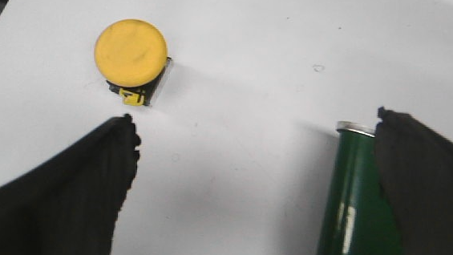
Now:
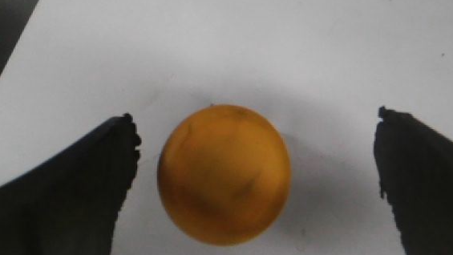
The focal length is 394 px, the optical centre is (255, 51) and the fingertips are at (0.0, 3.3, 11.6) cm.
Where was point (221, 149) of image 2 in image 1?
[128, 38]
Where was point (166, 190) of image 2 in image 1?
[98, 59]
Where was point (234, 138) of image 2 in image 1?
[135, 32]
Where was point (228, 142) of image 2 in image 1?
[132, 35]
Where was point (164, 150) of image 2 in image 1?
[97, 42]
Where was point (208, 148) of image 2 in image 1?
[121, 38]
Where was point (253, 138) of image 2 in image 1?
[145, 33]
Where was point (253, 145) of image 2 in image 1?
[146, 36]
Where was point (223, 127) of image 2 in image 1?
[129, 27]
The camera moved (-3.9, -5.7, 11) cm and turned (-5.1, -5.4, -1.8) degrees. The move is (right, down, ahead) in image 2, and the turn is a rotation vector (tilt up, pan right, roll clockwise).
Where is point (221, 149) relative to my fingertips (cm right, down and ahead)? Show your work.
In image 1: (128, 38)
Lens distortion: small
Corrected for the turn = (128, 38) rotated by (5.1, 5.4, 1.8) degrees = (168, 0)
Shift in y = 0 − 149 = -149 px
Pixels from centre = 0 − 51 = -51 px
Depth = (focal length × move down − pixels from centre × move ahead) ÷ shift = (394 × (-5.7) − (-51) × 11) ÷ (-149) = (-2245.8 − (-561)) ÷ (-149) = -1684.8 ÷ (-149) = 11.3 cm
Right of the camera = (x − centre x) × depth ÷ focal length = (221 − 255) × 11.3 ÷ 394 = -1.0 cm
Down from the camera = (y − centre y) × depth ÷ focal length = (149 − 51) × 11.3 ÷ 394 = 2.8 cm
From the fingertips = (right, down, depth) − fingertips = (-1.0, 2.8, 11.3) − (0.0, 3.3, 11.6) = (-1.0, -0.5, -0.3) cm
Between the fingers? yes
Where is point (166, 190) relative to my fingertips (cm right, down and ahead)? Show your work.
In image 1: (98, 59)
Lens distortion: small
Corrected for the turn = (98, 59) rotated by (5.1, 5.4, 1.8) degrees = (140, 20)
Shift in y = 20 − 190 = -170 px
Pixels from centre = 20 − 51 = -31 px
Depth = (focal length × move down − pixels from centre × move ahead) ÷ shift = (394 × (-5.7) − (-31) × 11) ÷ (-170) = (-2245.8 − (-341)) ÷ (-170) = -1904.8 ÷ (-170) = 11.2 cm
Right of the camera = (x − centre x) × depth ÷ focal length = (166 − 255) × 11.2 ÷ 394 = -2.5 cm
Down from the camera = (y − centre y) × depth ÷ focal length = (190 − 51) × 11.2 ÷ 394 = 4.0 cm
From the fingertips = (right, down, depth) − fingertips = (-2.5, 4.0, 11.2) − (0.0, 3.3, 11.6) = (-2.5, 0.7, -0.4) cm
Between the fingers? maybe
